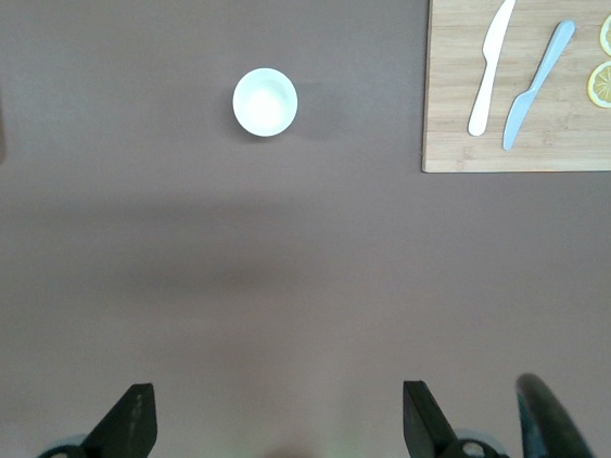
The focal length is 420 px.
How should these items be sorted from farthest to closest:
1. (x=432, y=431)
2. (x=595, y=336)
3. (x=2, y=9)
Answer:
(x=595, y=336) → (x=2, y=9) → (x=432, y=431)

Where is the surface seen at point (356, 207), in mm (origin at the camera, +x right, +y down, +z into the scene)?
(73, -30, 601)

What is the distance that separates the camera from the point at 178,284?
2.051ft

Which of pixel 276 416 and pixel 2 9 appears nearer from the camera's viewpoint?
pixel 2 9

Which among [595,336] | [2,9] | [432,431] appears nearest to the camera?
[432,431]

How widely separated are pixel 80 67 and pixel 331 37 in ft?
1.107

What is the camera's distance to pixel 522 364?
652 millimetres

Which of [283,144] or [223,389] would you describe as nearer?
[283,144]

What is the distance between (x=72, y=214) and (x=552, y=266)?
27.90 inches

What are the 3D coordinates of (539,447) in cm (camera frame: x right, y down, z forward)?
(5.8, 5.4, 10.2)

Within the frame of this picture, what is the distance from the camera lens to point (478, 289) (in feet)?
2.053

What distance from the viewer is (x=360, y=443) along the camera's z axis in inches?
26.84

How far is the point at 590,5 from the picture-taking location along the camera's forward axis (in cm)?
54.0

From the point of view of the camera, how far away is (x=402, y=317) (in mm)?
635

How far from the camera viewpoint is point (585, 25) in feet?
1.784

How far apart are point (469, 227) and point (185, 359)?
1.557ft

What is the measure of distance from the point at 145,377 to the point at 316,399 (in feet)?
0.893

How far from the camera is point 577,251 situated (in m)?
0.613

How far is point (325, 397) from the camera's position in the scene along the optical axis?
26.14 inches

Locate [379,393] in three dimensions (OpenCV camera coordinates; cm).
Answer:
(11.8, 26.2, 66.3)

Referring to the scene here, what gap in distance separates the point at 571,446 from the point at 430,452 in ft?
0.114

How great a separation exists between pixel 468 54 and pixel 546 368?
0.490 m

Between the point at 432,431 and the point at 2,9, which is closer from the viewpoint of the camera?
the point at 432,431
